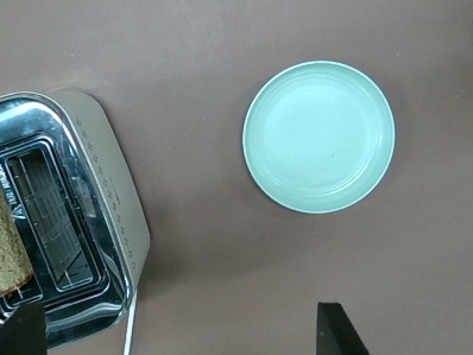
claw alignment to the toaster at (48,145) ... 14.2 cm left, 3.2 cm up
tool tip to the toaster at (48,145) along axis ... 26.7 cm
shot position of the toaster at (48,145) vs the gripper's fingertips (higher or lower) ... higher
